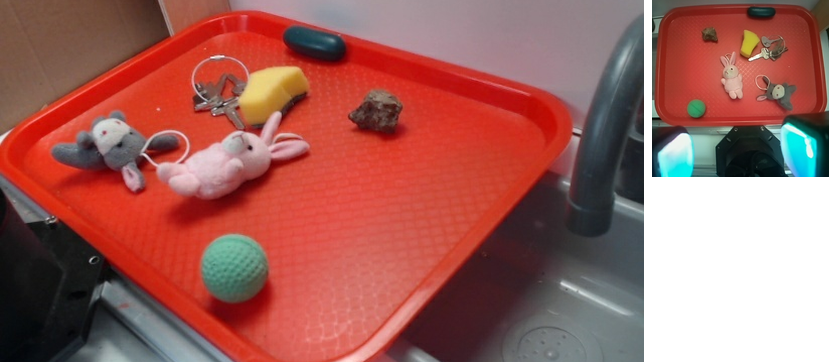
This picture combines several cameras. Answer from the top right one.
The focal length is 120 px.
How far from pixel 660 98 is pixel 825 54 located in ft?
1.402

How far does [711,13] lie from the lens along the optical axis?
11.99 inches

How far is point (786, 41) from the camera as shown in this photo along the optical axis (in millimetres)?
304

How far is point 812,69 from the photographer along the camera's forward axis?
29.9 centimetres

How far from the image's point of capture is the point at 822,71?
0.936ft

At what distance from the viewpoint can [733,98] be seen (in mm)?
264

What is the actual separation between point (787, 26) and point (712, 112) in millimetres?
286

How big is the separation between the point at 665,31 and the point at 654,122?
0.232 m

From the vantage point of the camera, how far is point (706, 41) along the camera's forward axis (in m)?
0.300

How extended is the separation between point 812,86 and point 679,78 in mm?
324

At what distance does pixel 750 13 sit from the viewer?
0.975ft

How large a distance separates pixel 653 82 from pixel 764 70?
28.1 cm

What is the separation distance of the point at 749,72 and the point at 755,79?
2.4cm

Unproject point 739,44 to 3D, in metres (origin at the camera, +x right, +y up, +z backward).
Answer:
(-0.001, 0.108, -0.299)

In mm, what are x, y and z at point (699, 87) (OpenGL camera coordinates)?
(-98, 2, -286)

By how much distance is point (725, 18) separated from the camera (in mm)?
307

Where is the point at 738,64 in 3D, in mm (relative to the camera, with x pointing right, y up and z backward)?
(-4, 58, -293)

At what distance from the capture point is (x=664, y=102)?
0.920 feet
